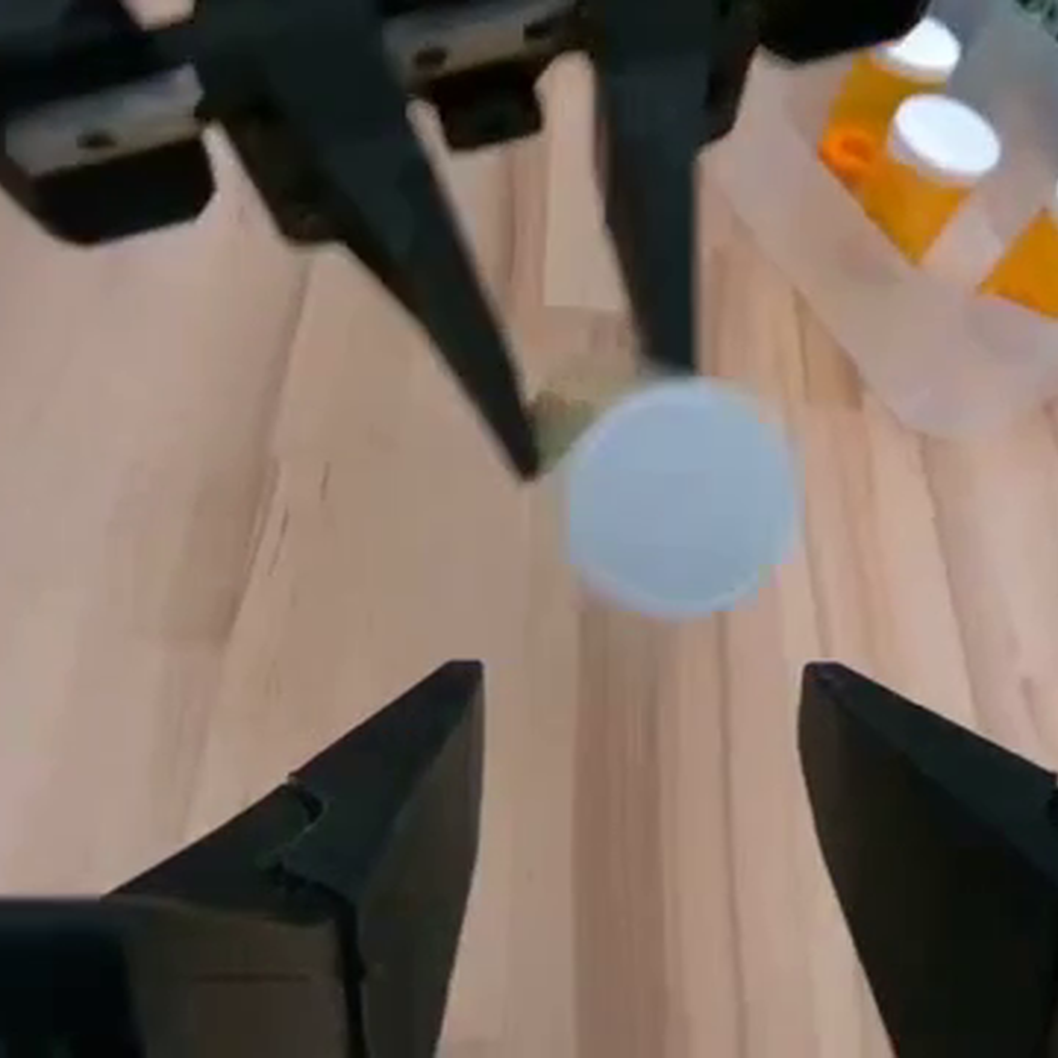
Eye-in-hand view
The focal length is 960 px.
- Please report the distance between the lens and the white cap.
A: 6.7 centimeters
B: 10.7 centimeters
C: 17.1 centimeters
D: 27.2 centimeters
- B
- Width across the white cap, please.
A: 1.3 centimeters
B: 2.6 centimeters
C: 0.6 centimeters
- B
